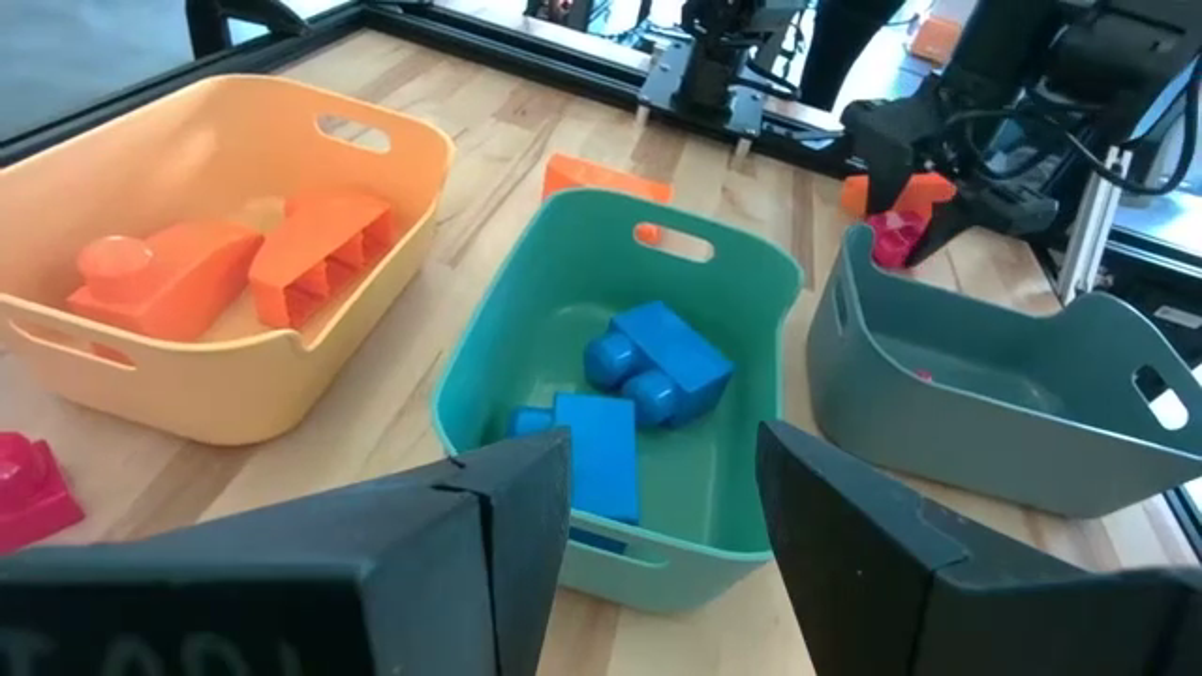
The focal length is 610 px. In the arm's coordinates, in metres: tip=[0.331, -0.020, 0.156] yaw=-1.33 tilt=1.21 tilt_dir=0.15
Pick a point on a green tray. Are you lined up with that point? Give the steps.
Green tray: pixel (583, 273)
Going straight down, the gripper lands: below the image
Gap right in the image ≈ 0.005 m
Gap up in the image ≈ 0.233 m
Image right, in the arm's axes = (cos(yaw), sin(yaw)) = (cos(-1.33), sin(-1.33)) = (0.238, -0.971)
Image up, in the arm's axes = (-sin(yaw), cos(yaw)) = (0.971, 0.238)
Move = gap right × image right + gap up × image up = 0.005 × (0.238, -0.971) + 0.233 × (0.971, 0.238) = (0.227, 0.051) m
Goal = tip + move = (0.331, -0.020) + (0.227, 0.051) = (0.558, 0.031) m
Distance to move = √(0.227² + 0.051²) = 0.233 m
Lined up (within 0.02 m)? 0.233 ≥ 0.02, so no
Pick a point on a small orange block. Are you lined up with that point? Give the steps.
Small orange block: pixel (335, 235)
Going straight down, the gripper lands: below the image
Gap right in the image ≈ -0.136 m
Gap up in the image ≈ 0.220 m
Image right, in the arm's axes = (cos(yaw), sin(yaw)) = (cos(-1.33), sin(-1.33)) = (0.238, -0.971)
Image up, in the arm's axes = (-sin(yaw), cos(yaw)) = (0.971, 0.238)
Move = gap right × image right + gap up × image up = -0.136 × (0.238, -0.971) + 0.220 × (0.971, 0.238) = (0.181, 0.184) m
Goal = tip + move = (0.331, -0.020) + (0.181, 0.184) = (0.512, 0.164) m
Distance to move = √(0.181² + 0.184²) = 0.258 m
Lined up (within 0.02 m)? 0.258 ≥ 0.02, so no
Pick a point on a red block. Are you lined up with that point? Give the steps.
Red block: pixel (40, 507)
Going straight down, the gripper lands: below the image
Gap right in the image ≈ -0.187 m
Gap up in the image ≈ 0.055 m
Image right, in the arm's axes = (cos(yaw), sin(yaw)) = (cos(-1.33), sin(-1.33)) = (0.238, -0.971)
Image up, in the arm's axes = (-sin(yaw), cos(yaw)) = (0.971, 0.238)
Move = gap right × image right + gap up × image up = -0.187 × (0.238, -0.971) + 0.055 × (0.971, 0.238) = (0.009, 0.195) m
Goal = tip + move = (0.331, -0.020) + (0.009, 0.195) = (0.340, 0.175) m
Distance to move = √(0.009² + 0.195²) = 0.195 m
Lined up (within 0.02 m)? 0.195 ≥ 0.02, so no
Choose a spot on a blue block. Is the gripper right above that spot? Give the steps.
Blue block: pixel (652, 359)
Going straight down, the gripper lands: below the image
Gap right in the image ≈ 0.045 m
Gap up in the image ≈ 0.168 m
Image right, in the arm's axes = (cos(yaw), sin(yaw)) = (cos(-1.33), sin(-1.33)) = (0.238, -0.971)
Image up, in the arm's axes = (-sin(yaw), cos(yaw)) = (0.971, 0.238)
Move = gap right × image right + gap up × image up = 0.045 × (0.238, -0.971) + 0.168 × (0.971, 0.238) = (0.174, -0.004) m
Goal = tip + move = (0.331, -0.020) + (0.174, -0.004) = (0.505, -0.024) m
Distance to move = √(0.174² + (-0.004)²) = 0.174 m
Lined up (within 0.02 m)? 0.174 ≥ 0.02, so no
